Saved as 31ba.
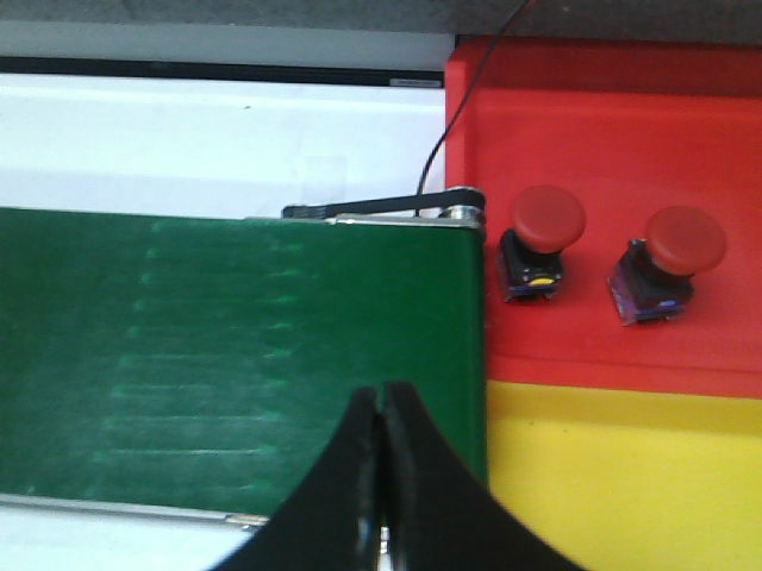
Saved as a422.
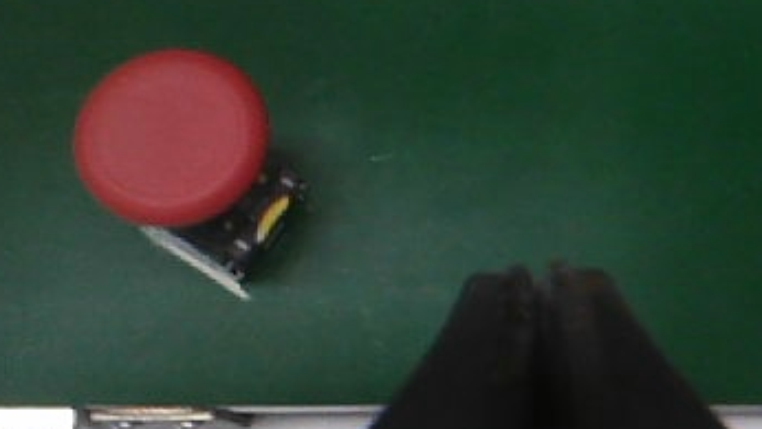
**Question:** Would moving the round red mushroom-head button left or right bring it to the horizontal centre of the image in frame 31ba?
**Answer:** left

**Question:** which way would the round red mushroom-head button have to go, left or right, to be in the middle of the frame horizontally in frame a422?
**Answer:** right

